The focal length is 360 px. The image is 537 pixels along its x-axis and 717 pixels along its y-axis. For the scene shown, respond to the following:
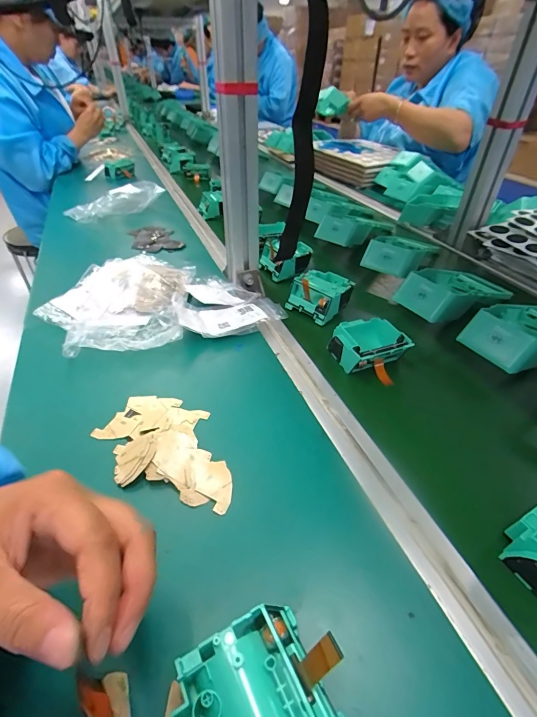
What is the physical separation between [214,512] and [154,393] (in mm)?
159

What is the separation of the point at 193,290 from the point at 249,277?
85mm

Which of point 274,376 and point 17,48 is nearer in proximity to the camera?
point 274,376

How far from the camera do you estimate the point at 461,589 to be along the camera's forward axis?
254 millimetres

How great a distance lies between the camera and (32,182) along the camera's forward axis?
111.0 cm

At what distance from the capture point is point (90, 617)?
5.97 inches

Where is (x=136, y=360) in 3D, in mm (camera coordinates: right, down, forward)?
(-161, 3, 439)

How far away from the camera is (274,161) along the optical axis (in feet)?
4.371

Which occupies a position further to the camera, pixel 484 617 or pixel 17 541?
pixel 484 617

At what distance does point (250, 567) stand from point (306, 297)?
357 millimetres

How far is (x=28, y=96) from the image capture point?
104.1 cm

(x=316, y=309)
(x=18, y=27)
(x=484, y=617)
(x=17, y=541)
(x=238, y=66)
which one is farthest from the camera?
(x=18, y=27)

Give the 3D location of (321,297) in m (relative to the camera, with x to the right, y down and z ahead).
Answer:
(0.073, -0.086, 0.505)

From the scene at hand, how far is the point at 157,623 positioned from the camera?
0.240 metres

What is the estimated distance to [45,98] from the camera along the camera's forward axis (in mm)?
1119

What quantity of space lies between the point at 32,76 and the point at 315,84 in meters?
1.252

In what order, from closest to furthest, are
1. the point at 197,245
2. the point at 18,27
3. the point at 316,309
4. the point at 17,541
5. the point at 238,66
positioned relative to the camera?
the point at 17,541 → the point at 238,66 → the point at 316,309 → the point at 197,245 → the point at 18,27

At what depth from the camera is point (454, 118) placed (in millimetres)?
957

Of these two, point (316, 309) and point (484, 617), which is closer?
point (484, 617)

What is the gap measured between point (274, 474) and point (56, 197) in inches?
45.69

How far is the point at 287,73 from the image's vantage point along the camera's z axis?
6.997ft

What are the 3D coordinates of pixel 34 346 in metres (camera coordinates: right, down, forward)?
(-0.296, -0.015, 0.456)

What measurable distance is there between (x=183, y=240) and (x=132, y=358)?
35.7 cm
